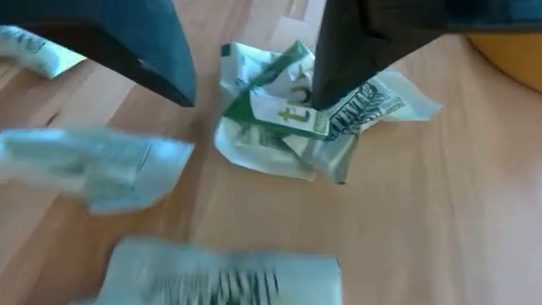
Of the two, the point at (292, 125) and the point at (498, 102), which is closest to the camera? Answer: point at (292, 125)
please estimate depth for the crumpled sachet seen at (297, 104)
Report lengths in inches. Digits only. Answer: 4.2
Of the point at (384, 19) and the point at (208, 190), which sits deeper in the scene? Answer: point at (208, 190)
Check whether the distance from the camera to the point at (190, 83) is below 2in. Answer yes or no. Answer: No.
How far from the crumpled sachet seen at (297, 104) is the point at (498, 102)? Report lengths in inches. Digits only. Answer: 3.6
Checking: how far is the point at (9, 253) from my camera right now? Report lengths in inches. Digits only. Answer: 3.3
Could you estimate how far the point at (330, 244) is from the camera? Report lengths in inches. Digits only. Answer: 3.6
